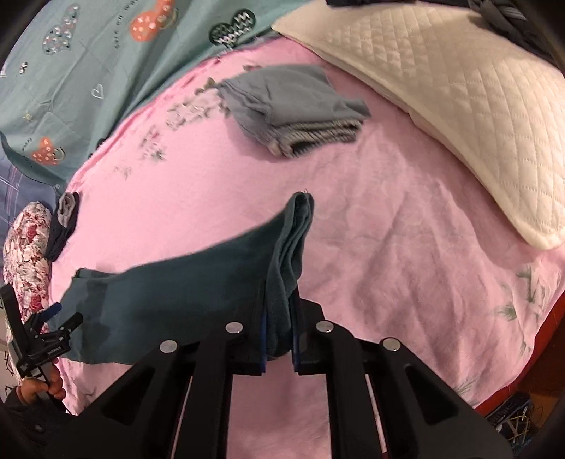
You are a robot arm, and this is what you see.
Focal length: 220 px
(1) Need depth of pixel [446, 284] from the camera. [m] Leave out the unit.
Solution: 0.123
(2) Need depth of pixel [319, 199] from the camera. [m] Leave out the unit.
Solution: 0.203
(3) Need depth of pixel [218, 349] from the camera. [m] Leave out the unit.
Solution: 0.064
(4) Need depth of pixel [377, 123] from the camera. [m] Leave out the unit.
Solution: 0.227
